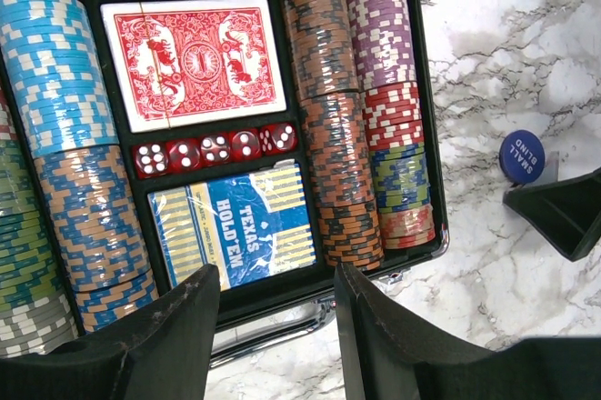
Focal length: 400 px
The distance separating the blue round button from the fingertips is 29.5cm.
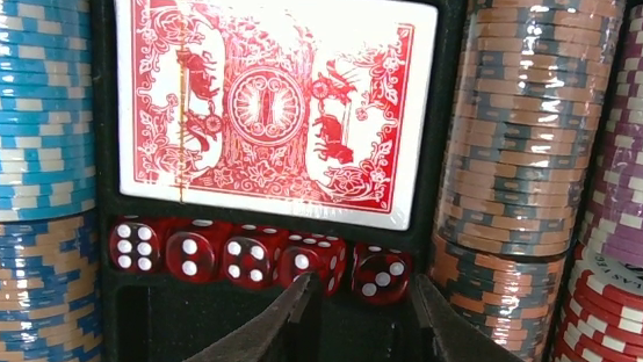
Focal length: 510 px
The distance separating the red die at pixel x=383, y=266 from the fingertips is 1.0cm.
